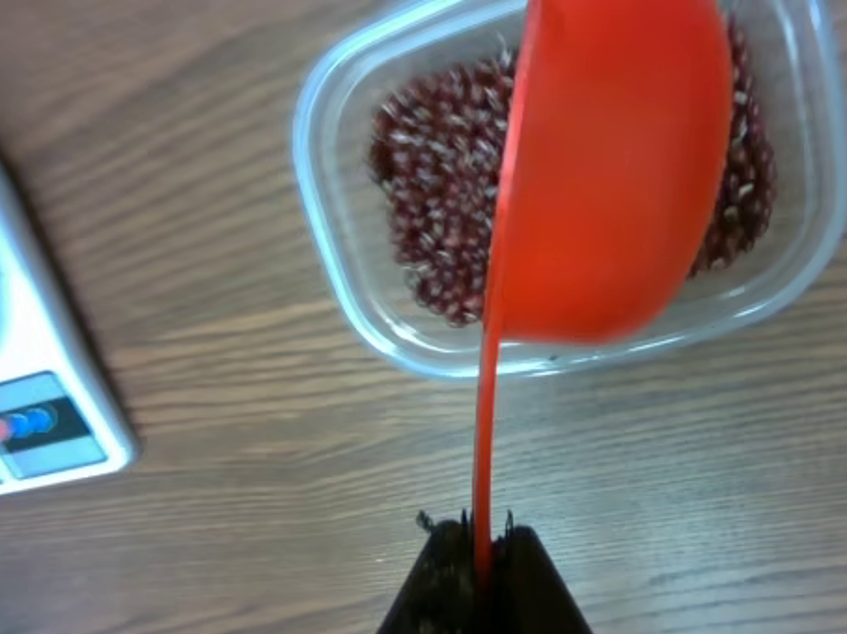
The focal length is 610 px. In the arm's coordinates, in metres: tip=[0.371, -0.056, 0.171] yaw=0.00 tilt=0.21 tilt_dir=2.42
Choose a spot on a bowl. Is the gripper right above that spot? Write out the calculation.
Bowl: pixel (437, 34)
Spot straight below the gripper: (553, 350)
Error right in the image ≈ -0.037 m
Error up in the image ≈ 0.094 m
Image right, in the arm's axes = (cos(yaw), sin(yaw)) = (cos(0.00), sin(0.00)) = (1.000, 0.000)
Image up, in the arm's axes = (-sin(yaw), cos(yaw)) = (0.000, 1.000)
Move = error right × image right + error up × image up = -0.037 × (1.000, 0.000) + 0.094 × (0.000, 1.000) = (-0.037, 0.094) m
Target = tip + move = (0.371, -0.056) + (-0.037, 0.094) = (0.334, 0.038) m
Distance to move = √((-0.037)² + 0.094²) = 0.101 m
Lined up (within 0.02 m)? 0.101 ≥ 0.02, so no
